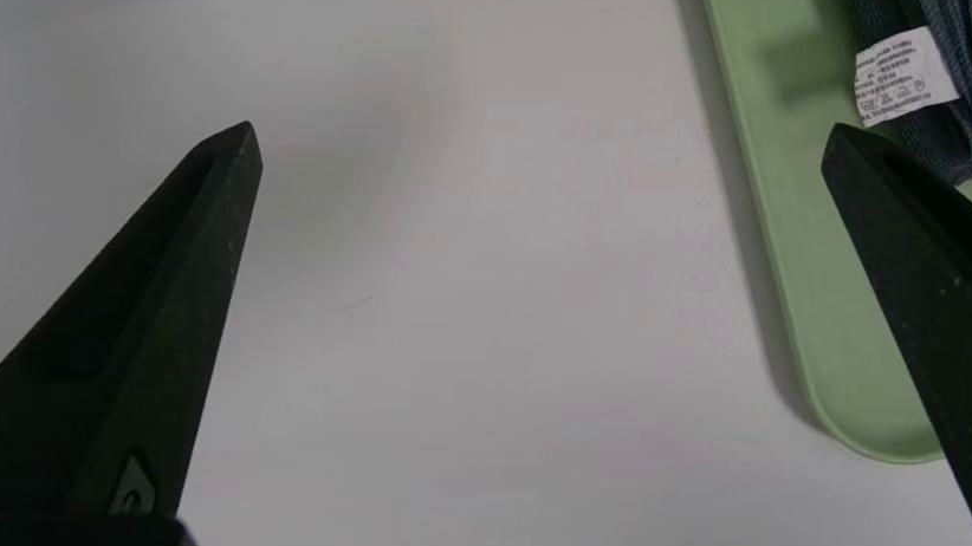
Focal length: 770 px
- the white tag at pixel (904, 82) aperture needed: 2.9 centimetres
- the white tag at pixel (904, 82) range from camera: 24.2 centimetres
